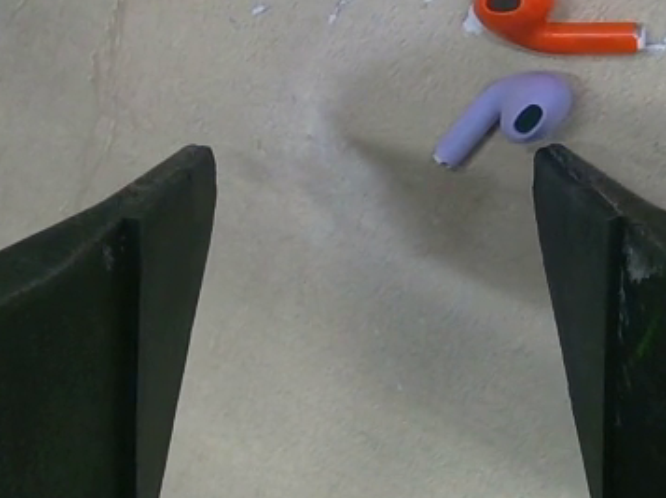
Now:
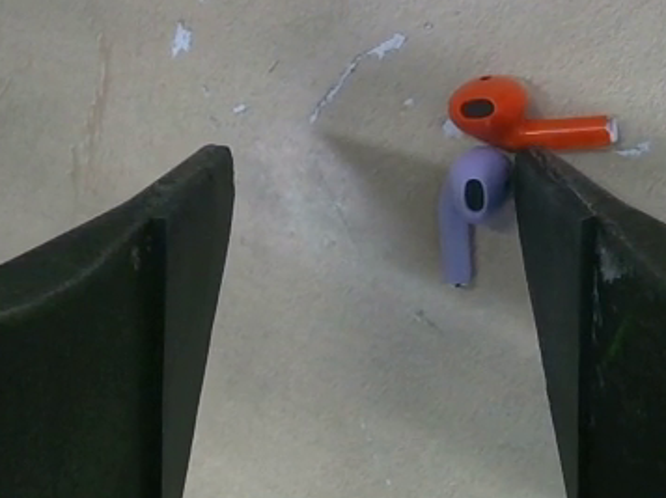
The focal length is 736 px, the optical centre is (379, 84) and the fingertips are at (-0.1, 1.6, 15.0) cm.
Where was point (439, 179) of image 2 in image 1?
[458, 80]
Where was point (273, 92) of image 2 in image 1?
out of view
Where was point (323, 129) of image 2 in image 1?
[342, 29]
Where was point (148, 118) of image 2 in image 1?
[167, 21]
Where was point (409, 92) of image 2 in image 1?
out of view
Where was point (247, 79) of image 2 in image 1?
out of view
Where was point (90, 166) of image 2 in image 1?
[110, 72]
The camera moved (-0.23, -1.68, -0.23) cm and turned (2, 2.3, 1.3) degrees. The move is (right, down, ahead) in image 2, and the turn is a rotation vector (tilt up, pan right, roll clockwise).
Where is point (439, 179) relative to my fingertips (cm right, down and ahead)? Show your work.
In image 1: (458, 80)
Lens distortion: small
Without the rotation = (458, 80) rotated by (-2, -2.3, -1.3) degrees = (428, 104)
Disparity in y = 104 - 179 = -75 px
Pixels from centre = 104 - 84 = 20 px
Depth = (focal length · move down - pixels from centre · move ahead) / disparity = (736 · (-1.68) - 20 · (-0.23)) / (-75) = (-1236.48 - (-4.6)) / (-75) = -1231.88 / (-75) = 16.4 cm
Right of the camera = (x - centre x) · depth / focal length = (439 - 379) · 16.4 / 736 = 1.3 cm
Down from the camera = (y - centre y) · depth / focal length = (179 - 84) · 16.4 / 736 = 2.1 cm
From the fingertips = (right, down, depth) - fingertips = (1.3, 2.1, 16.4) - (-0.1, 1.6, 15.0) = (1.4, 0.5, 1.4) cm
Would closing now pinch that exact spot? maybe
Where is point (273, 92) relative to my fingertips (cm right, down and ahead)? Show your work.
In image 1: out of view, so can't triangulate
Depth by eye ≈ 17.3 cm
Right of the camera = (x - centre x) · depth / focal length = (273 - 379) · 17.3 / 736 = -2.5 cm
Down from the camera = (y - centre y) · depth / focal length = (92 - 84) · 17.3 / 736 = 0.2 cm
From the fingertips = (right, down, depth) - fingertips = (-2.5, 0.2, 17.3) - (-0.1, 1.6, 15.0) = (-2.4, -1.4, 2.3) cm
Would closing now pinch that exact spot? no
